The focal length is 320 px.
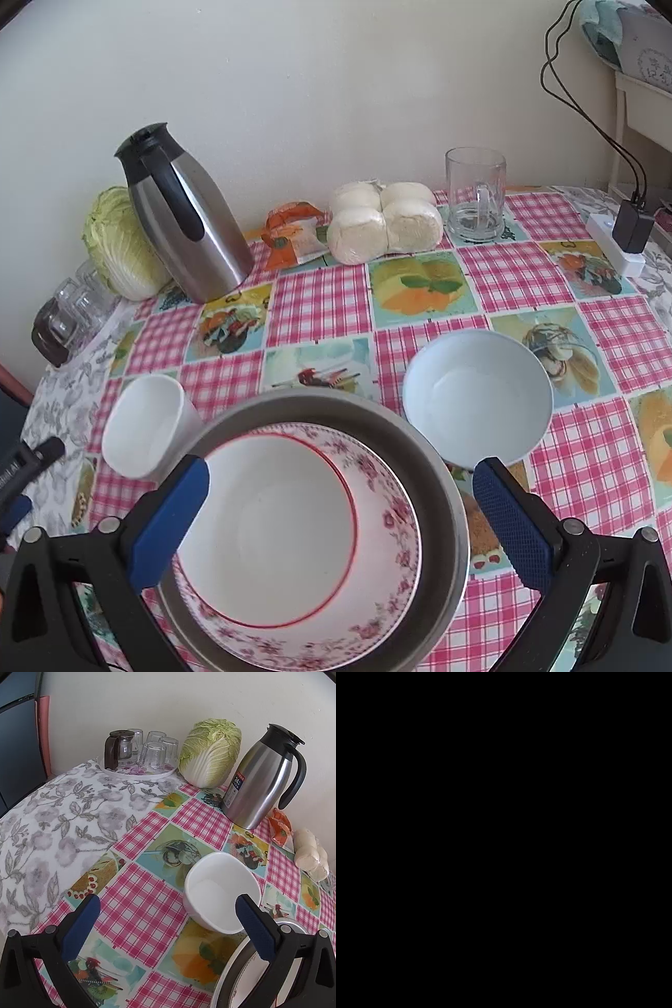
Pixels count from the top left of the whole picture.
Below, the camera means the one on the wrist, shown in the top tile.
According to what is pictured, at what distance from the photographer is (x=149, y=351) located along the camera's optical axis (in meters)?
0.41

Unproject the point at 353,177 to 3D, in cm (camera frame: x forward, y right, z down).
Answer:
(51.9, 3.0, -28.5)

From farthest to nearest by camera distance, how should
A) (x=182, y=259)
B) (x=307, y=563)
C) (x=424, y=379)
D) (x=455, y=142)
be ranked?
(x=455, y=142), (x=182, y=259), (x=424, y=379), (x=307, y=563)

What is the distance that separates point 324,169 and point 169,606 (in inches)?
24.27

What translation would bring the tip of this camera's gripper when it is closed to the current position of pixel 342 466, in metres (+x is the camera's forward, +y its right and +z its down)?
(0.085, 0.003, 0.044)

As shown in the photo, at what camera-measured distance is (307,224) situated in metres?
0.45

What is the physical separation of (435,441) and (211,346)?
29.1 centimetres

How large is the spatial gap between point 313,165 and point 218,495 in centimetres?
51.6

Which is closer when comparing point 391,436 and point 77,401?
point 391,436

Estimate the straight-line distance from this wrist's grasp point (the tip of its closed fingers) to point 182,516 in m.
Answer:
0.07

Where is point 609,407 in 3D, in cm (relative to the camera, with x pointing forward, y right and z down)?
(20.9, 25.4, 5.9)

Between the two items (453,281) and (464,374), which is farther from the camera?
(453,281)

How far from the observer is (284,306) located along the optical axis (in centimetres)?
39.0

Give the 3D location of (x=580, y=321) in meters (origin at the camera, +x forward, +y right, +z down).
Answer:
(0.273, 0.267, -0.022)

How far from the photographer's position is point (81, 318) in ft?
1.51

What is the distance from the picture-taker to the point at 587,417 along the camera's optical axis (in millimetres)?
212

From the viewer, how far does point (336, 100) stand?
1.350ft

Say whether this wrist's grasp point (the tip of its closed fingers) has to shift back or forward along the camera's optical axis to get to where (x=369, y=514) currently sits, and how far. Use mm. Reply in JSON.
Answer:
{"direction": "forward", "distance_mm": 61}

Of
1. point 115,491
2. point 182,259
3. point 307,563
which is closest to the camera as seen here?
point 307,563

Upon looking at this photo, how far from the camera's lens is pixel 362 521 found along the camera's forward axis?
0.18m

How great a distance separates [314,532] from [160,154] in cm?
38.9

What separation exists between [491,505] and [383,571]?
0.12 meters

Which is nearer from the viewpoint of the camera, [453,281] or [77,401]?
[453,281]

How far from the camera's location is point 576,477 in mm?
186

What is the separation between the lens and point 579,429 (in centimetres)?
20.8

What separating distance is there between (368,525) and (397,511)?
0.081 ft

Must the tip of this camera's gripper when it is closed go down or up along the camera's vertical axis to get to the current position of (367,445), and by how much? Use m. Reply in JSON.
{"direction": "down", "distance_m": 0.026}
